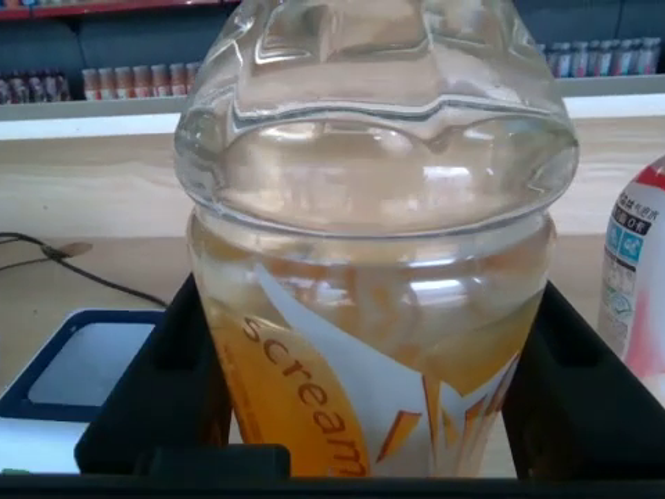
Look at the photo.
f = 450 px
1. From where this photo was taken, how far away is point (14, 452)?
19.9 cm
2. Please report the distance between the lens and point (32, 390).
22.5 cm
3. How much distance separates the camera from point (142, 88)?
182.1 cm
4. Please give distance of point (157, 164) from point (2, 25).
187.9 cm
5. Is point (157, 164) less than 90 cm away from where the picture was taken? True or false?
True
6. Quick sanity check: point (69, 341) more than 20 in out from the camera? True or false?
False
